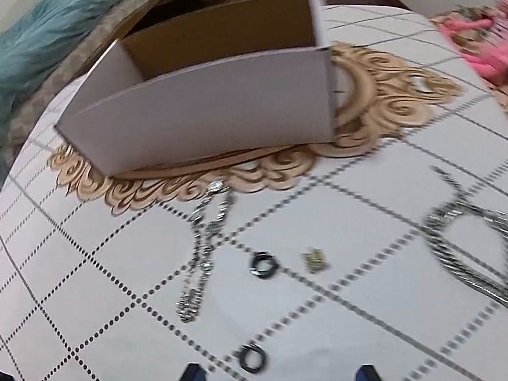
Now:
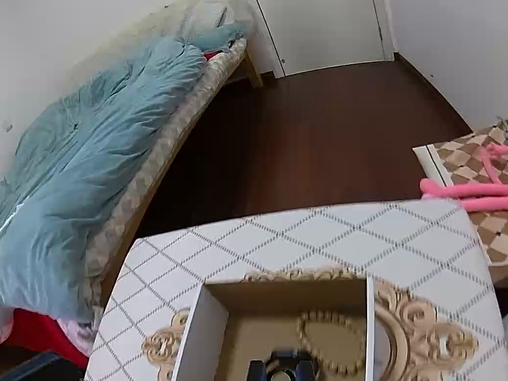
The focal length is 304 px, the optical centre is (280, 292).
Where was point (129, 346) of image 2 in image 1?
[34, 168]
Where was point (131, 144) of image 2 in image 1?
[68, 25]
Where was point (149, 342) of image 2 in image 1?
[55, 153]
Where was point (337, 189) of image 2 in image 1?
hidden
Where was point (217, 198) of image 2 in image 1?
hidden
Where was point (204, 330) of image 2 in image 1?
[112, 86]
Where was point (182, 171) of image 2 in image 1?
hidden
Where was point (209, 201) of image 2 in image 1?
hidden
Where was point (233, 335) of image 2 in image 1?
hidden
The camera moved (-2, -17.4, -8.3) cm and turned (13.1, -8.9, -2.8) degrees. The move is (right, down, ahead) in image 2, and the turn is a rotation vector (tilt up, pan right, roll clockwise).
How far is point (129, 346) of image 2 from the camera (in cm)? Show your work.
Same point in image 1: (34, 168)
Lens distortion: too large to triangulate
Estimated depth ~ 39.8 cm
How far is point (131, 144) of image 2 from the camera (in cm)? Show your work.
Same point in image 1: (68, 25)
Lens distortion: too large to triangulate
Estimated depth ~ 65.9 cm
